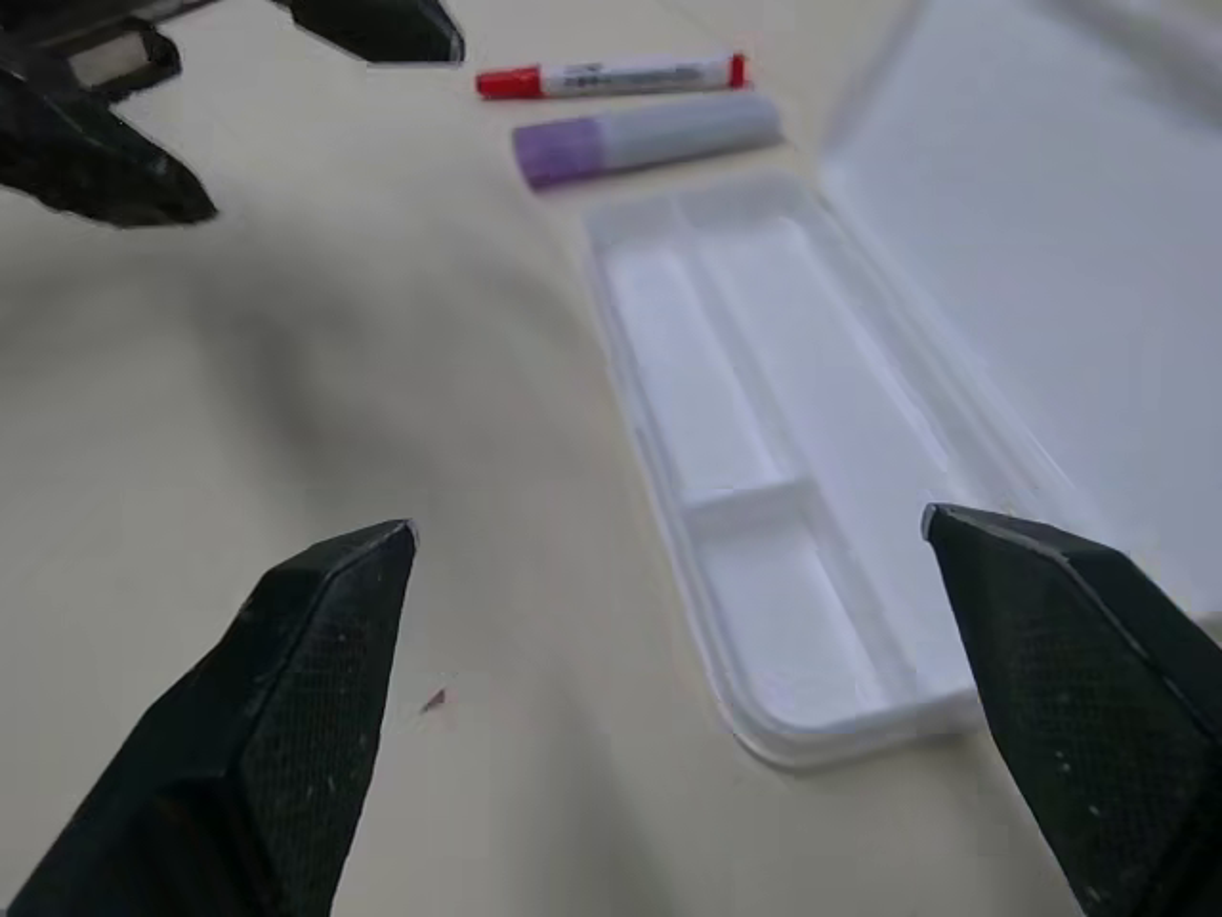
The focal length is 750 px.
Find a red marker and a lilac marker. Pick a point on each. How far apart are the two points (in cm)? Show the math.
Red marker: pixel (611, 79), depth ≈ 35.4 cm
Lilac marker: pixel (646, 142), depth ≈ 30.7 cm
Offset in the image plane ≈ 5.2 cm
Depth offset = 35.4 - 30.7 = 4.7 cm
Total distance = √(offset in the image plane² + depth offset²) = √(5.2² + 4.7²) = 7.0 cm
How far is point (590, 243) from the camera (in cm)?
28.5
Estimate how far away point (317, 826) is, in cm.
6.8
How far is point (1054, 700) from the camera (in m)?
0.074
